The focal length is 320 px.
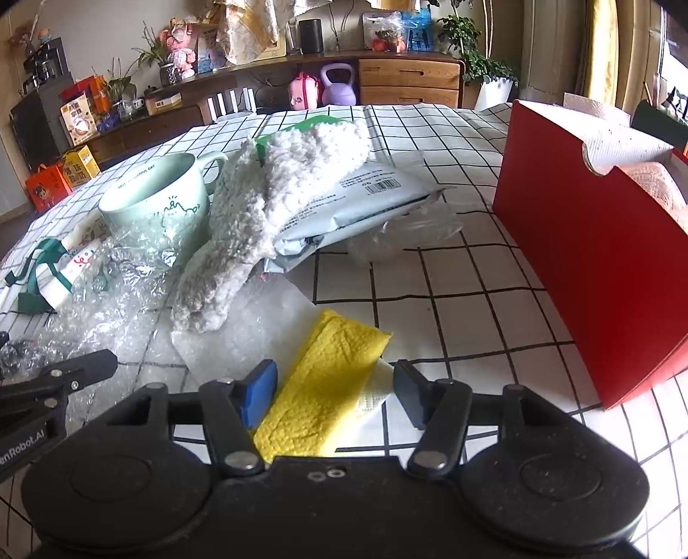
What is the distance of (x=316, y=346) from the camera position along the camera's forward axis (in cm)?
15.7

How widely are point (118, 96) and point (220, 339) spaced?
7.371 ft

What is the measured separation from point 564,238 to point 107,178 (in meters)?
0.597

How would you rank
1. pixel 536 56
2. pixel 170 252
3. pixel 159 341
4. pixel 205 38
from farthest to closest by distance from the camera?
pixel 205 38, pixel 536 56, pixel 170 252, pixel 159 341

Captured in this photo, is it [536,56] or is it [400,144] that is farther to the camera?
[536,56]

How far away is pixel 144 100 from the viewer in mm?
1395

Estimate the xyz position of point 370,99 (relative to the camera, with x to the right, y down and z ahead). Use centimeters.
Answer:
(15.2, -90.4, 131.0)

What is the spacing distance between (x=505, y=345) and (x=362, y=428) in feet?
0.309

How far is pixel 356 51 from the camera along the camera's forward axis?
127.7 centimetres

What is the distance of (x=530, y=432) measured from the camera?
0.063m

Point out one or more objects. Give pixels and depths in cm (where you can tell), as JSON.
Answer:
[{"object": "red box", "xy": [601, 266], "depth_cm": 13.1}, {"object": "yellow cloth", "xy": [326, 396], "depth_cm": 14.0}, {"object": "clear plastic sheet", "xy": [257, 327]}]

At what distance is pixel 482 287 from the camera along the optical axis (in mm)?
195

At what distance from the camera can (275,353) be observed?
0.171 m

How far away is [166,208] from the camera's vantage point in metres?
0.182

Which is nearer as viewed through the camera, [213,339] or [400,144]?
[213,339]

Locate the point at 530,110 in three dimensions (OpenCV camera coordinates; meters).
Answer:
(0.133, -0.125, 0.166)

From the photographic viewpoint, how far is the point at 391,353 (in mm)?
170

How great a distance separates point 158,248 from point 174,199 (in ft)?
0.125
